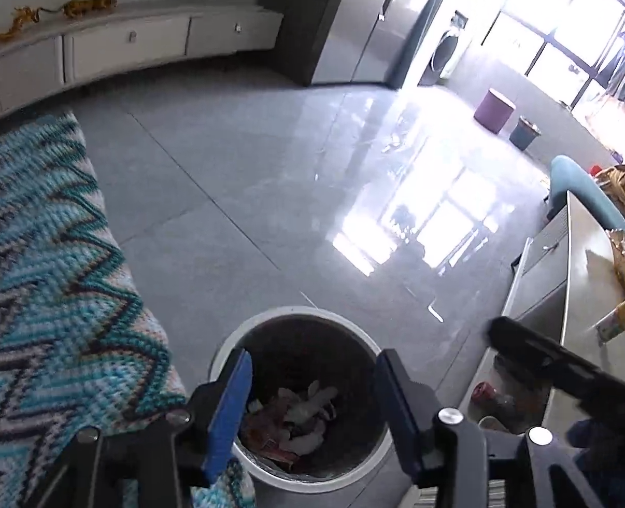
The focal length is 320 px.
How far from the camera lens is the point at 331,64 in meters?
1.630

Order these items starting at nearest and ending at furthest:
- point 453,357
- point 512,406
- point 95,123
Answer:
point 512,406 < point 453,357 < point 95,123

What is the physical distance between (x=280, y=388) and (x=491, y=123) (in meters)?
3.116

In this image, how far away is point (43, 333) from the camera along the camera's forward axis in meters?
0.132

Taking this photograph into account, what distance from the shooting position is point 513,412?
52.3 centimetres

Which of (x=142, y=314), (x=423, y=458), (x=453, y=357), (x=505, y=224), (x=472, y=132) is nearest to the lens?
(x=423, y=458)

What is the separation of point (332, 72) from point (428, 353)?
1.651 m

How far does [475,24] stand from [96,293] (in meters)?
3.934

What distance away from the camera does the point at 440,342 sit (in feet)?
2.707

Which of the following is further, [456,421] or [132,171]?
[132,171]

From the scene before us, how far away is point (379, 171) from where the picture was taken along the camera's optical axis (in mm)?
1292

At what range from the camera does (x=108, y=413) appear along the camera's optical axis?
0.399 feet

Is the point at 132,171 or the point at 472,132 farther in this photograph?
the point at 472,132

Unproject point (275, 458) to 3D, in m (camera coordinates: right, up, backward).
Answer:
(-0.061, -0.329, -0.436)

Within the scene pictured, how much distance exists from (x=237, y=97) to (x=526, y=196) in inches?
77.44

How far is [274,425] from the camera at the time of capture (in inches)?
17.71

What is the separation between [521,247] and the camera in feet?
4.478

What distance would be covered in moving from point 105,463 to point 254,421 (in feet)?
1.451

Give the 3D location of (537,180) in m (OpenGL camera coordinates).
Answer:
(2.012, 0.696, -2.282)

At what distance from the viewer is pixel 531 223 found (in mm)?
1614

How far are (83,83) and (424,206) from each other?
1.575 metres

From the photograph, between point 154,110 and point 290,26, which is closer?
point 154,110

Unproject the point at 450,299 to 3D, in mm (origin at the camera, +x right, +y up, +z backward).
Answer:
(444, -143, -947)
